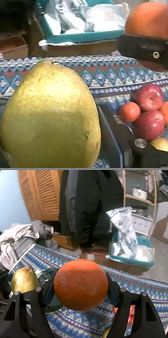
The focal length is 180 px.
Operator: What's the 3D distance the orange at (154, 21) to the point at (158, 115)? Answer in a sentence.
Robot: They're about 301 millimetres apart.
Operator: What's the depth to the yellow-green pear at (50, 126)? Tell me briefly.
Robot: 79 millimetres or so.
Operator: Is distance camera to the yellow fruit at (163, 145) smaller than 500 millimetres?
Robot: yes
Operator: Along the viewing direction, how far away is the point at (110, 141)? Tell me briefly.
Robot: Maybe 87 millimetres.
Operator: Tell me how far into the scene the teal bin at (80, 35) sits, measured from the camera. Tell me briefly.
Robot: Roughly 584 millimetres from the viewpoint.
Operator: Which is the more distant of the orange at (154, 21) and the point at (97, 49)? Tell me briefly.
Robot: Looks like the point at (97, 49).
Operator: depth of the point at (90, 10)
Answer in a sentence.
Robot: The point at (90, 10) sits about 637 millimetres away.
Operator: Give the 3D distance separating the teal bin at (80, 35) and the yellow-green pear at (50, 126). Tell me briefly.
Robot: About 535 millimetres.
